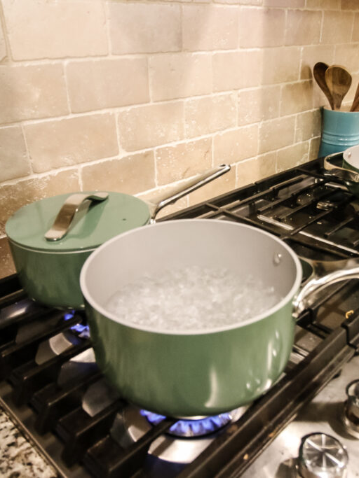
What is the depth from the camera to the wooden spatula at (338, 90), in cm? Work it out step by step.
Opposite edges: (329, 66), (340, 108)
True span parallel to the image plane ≈ 10.8 cm
Span in the image = √((340 - 329)² + (108 - 66)²) = 43 px
Focal length ≈ 440 px
Distance from the camera = focal length · true span / span in the image = 440 · 10.8 / 43 = 110.5 cm
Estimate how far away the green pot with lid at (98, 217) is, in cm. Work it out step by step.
Opposite edges: (18, 210), (229, 171)
True span parallel to the image plane ≈ 25.2 cm
Span in the image = √((229 - 18)² + (210 - 171)²) = 215 px
Distance from the camera = focal length · true span / span in the image = 440 · 25.2 / 215 = 51.6 cm
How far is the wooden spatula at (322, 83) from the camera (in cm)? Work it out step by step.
Opposite edges: (325, 63), (331, 109)
True span parallel to the image plane ≈ 11.5 cm
Span in the image = √((331 - 325)² + (109 - 63)²) = 46 px
Distance from the camera = focal length · true span / span in the image = 440 · 11.5 / 46 = 110.0 cm
